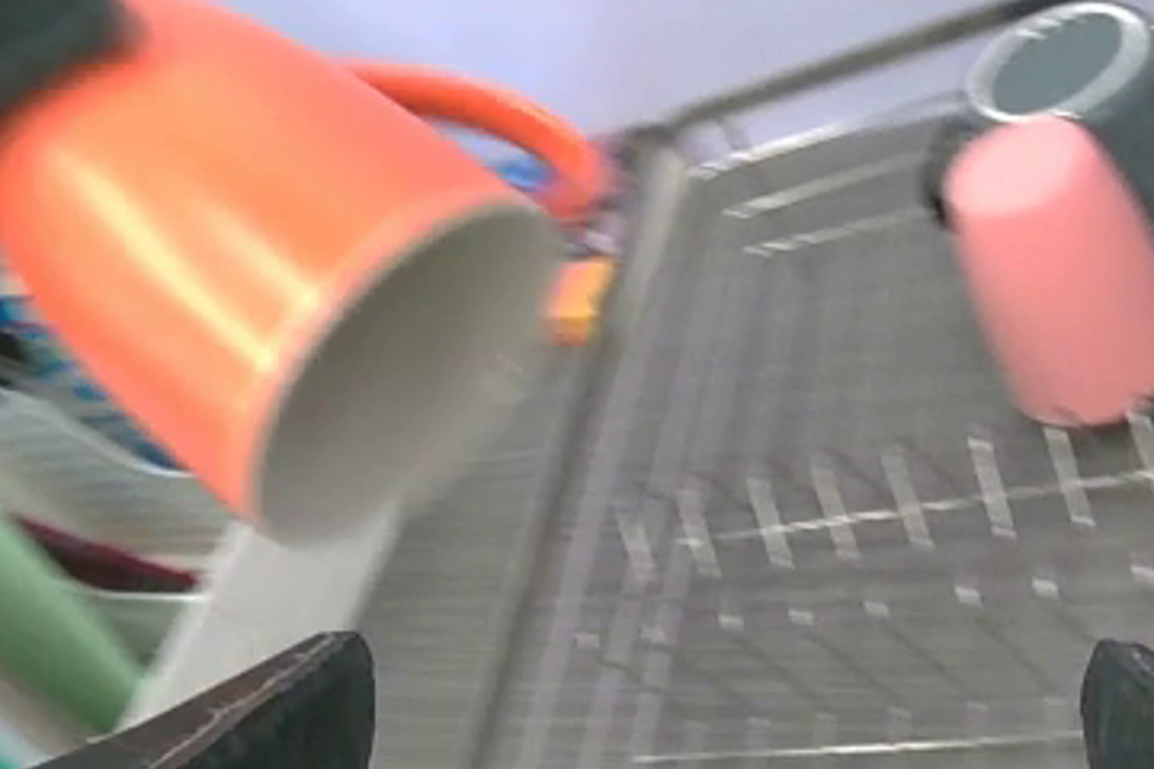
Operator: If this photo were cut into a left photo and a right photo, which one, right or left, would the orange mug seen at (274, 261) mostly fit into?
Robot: left
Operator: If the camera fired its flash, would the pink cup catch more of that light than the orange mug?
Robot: no
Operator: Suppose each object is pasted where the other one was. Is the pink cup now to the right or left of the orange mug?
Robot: left
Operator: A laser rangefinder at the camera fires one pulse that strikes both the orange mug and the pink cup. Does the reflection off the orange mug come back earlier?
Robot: yes
